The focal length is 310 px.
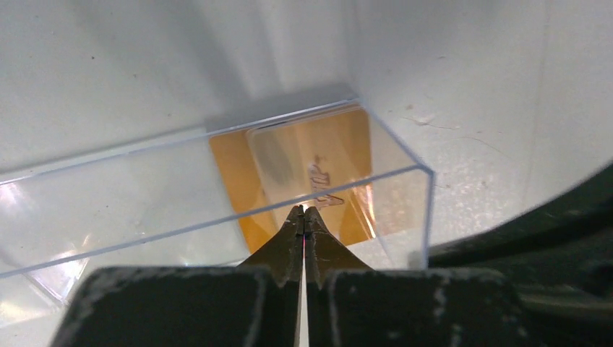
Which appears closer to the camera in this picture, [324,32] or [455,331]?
[455,331]

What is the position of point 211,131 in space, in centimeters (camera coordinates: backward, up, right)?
(-14.1, 1.9, -4.4)

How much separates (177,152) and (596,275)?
15.1cm

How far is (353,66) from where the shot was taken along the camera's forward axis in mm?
136

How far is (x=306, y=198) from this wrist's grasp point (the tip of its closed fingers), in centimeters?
1.6

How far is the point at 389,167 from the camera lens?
0.170 m

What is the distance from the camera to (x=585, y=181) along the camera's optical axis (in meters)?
0.093

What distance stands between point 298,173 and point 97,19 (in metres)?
0.101

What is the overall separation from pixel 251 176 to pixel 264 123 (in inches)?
1.11

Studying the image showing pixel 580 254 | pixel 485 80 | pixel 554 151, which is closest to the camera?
pixel 580 254

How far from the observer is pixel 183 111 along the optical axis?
134mm

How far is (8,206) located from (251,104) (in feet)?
0.406

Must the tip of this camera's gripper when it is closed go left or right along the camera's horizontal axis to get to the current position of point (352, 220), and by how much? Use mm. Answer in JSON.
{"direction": "right", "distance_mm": 27}

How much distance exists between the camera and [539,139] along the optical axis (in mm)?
181

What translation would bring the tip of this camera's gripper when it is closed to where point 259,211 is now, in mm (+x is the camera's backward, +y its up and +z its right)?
(-14, -1, -24)

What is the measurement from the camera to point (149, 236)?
168 mm

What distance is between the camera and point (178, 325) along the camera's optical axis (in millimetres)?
30

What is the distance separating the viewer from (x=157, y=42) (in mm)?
117

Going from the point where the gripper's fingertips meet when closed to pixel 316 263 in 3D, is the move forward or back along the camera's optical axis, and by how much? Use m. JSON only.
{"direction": "back", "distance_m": 0.068}

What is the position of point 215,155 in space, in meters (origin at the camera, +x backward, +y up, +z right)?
(-0.147, 0.009, -0.044)

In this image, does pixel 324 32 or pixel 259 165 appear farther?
pixel 259 165

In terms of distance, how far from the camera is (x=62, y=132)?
0.130 metres

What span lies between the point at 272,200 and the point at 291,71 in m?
0.067

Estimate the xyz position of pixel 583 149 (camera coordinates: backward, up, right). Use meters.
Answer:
(-0.191, 0.015, 0.170)

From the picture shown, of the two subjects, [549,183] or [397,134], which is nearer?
[397,134]

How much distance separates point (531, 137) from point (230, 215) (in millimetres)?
177

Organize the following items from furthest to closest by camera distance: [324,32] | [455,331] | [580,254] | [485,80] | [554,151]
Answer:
[554,151] > [485,80] > [324,32] > [580,254] > [455,331]
